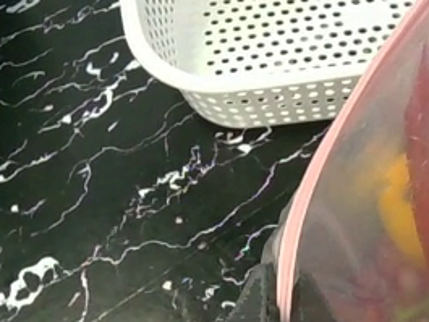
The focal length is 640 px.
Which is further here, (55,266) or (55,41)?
(55,41)

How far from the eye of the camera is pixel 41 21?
58.6cm

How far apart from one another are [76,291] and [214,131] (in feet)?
0.508

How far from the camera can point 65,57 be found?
22.02 inches

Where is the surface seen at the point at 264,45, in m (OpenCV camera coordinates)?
(0.042, -0.093, 0.520)

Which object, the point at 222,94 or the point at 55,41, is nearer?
the point at 222,94

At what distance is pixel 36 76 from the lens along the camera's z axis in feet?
1.817

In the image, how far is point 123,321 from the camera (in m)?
0.429

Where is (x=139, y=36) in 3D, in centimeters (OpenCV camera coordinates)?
(-4.8, -8.2, 43.8)

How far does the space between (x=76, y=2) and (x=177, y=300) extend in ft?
0.983

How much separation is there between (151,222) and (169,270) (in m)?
0.041

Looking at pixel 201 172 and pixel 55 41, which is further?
pixel 55 41

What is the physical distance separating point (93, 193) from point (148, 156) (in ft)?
0.161

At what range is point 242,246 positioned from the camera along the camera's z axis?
44.2cm

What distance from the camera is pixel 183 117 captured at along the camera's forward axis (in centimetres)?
50.6

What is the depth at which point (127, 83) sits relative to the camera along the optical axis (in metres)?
0.533

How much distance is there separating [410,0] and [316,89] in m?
0.161

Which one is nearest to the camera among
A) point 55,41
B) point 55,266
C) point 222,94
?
point 222,94

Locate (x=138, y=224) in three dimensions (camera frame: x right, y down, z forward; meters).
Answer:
(-0.054, 0.046, 0.465)

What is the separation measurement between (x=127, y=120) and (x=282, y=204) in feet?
0.478

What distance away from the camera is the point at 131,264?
44.9 centimetres

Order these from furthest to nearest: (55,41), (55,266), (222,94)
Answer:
1. (55,41)
2. (55,266)
3. (222,94)

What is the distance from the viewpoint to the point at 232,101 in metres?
0.433
